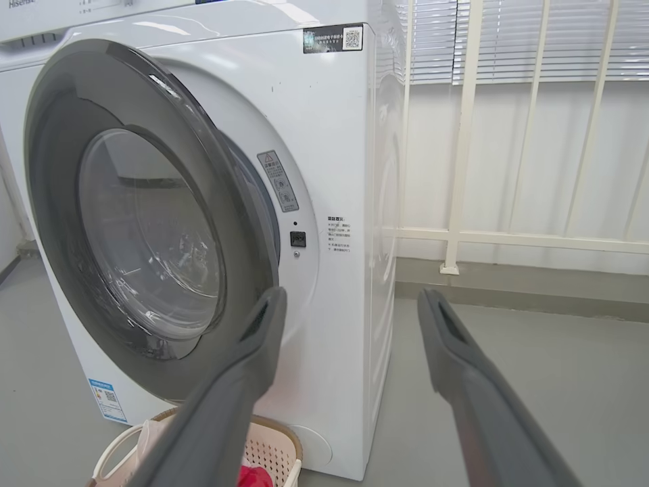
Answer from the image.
**Question:** Distance from camera to the white railing near (464, 135): does it exceed 700 mm? (Y/N)
**Answer:** Y

**Question:** Distance from camera to the point at (101, 67): does it exceed 800 mm? (Y/N)
**Answer:** N

**Question:** Distance from camera to the point at (616, 241): does it exceed 2000 mm? (Y/N)
**Answer:** N

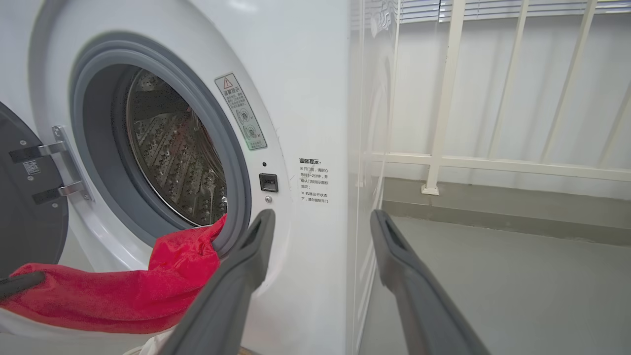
**Question:** Distance from camera to the point at (458, 124): does it exceed 610 mm? (Y/N)
**Answer:** Y

**Question:** Distance from camera to the point at (554, 56): does it exceed 360 mm? (Y/N)
**Answer:** Y

**Question:** Distance from camera to the point at (213, 304): does it exceed 100 mm? (Y/N)
**Answer:** N

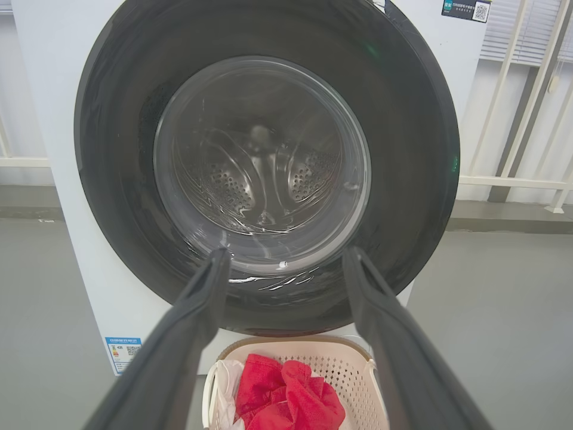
**Question:** Distance from camera to the white railing near (560, 119): does it exceed 800 mm? (Y/N)
**Answer:** Y

**Question:** Distance from camera to the point at (68, 16): does it exceed 200 mm? (Y/N)
**Answer:** Y

**Question:** Distance from camera to the point at (567, 355): does it exceed 400 mm? (Y/N)
**Answer:** Y

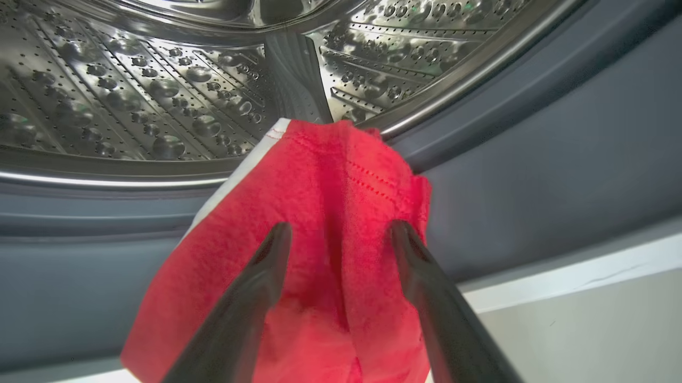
**Question:** Distance from camera to the point at (145, 199): does it exceed 300 mm? (Y/N)
**Answer:** N

**Question:** Distance from camera to the point at (132, 291): does it exceed 80 mm? (Y/N)
**Answer:** Y

**Question:** Distance from camera to the point at (106, 261): does it exceed 200 mm? (Y/N)
**Answer:** N

